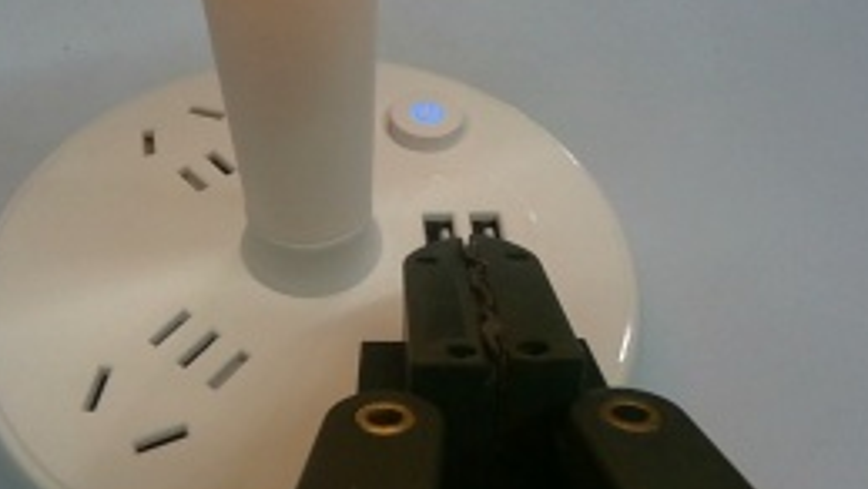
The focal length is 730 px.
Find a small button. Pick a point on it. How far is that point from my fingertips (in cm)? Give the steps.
Where the fingertips would meet: at (457, 326), depth ≈ 11.4 cm
Small button: at (423, 118), depth ≈ 14.6 cm
Forward = object depth − fingertip depth = 14.6 − 11.4 = 3.2 cm
Right of the fingertips ≈ -0.4 cm
Down from the fingertips ≈ -3.9 cm
Distance = √(forward² + right² + down²) = √(3.2² + (-0.4)² + (-3.9)²) = 5.1 cm
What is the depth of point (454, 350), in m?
0.08
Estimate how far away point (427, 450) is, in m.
0.07
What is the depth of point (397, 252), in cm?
12.7
